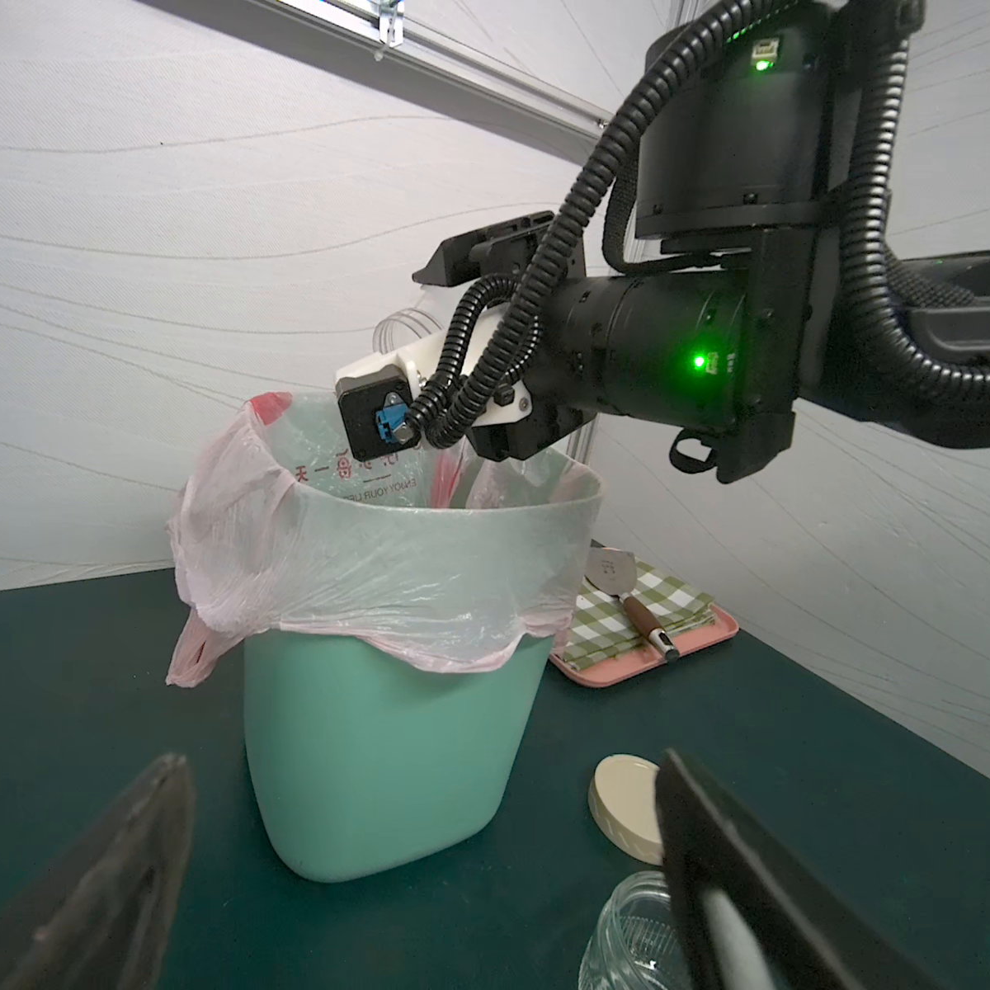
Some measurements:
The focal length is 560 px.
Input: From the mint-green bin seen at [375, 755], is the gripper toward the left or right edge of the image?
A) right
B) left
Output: A) right
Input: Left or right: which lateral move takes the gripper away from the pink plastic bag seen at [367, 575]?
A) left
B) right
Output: B) right
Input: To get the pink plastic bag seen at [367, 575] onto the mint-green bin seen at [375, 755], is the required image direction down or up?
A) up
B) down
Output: B) down
